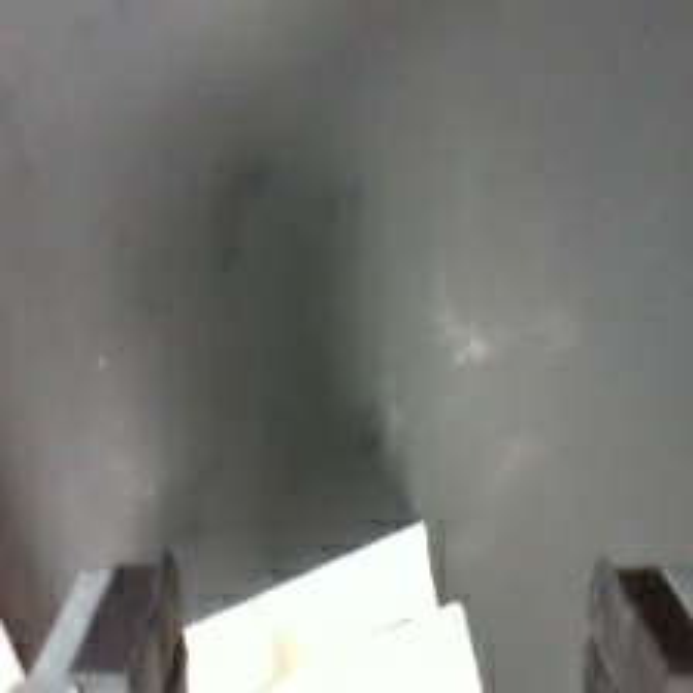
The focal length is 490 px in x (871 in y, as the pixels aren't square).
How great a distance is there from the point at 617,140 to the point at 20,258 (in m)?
0.163

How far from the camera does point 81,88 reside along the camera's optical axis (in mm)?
118

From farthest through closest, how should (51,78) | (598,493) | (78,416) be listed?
(598,493) → (78,416) → (51,78)

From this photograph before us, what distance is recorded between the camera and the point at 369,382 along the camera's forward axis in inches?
5.89

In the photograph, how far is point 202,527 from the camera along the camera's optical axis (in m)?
0.156

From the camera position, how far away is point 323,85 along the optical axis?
0.410 ft

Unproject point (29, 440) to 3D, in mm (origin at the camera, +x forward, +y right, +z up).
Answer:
(141, -93, -16)

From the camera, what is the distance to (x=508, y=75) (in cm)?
13.0

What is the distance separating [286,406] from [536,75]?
8.8 cm

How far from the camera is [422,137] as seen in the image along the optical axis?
0.132 meters

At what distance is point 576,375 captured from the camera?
0.518 feet

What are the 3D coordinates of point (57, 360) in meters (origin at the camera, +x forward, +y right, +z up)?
(0.136, -0.081, -0.003)

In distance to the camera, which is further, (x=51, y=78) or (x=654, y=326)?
(x=654, y=326)

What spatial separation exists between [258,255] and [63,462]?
0.069 meters

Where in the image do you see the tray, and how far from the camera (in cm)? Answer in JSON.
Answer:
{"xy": [326, 614], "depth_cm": 16.9}

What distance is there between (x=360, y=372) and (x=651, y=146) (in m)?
0.091

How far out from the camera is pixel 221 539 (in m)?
0.159

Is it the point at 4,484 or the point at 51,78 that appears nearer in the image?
the point at 51,78
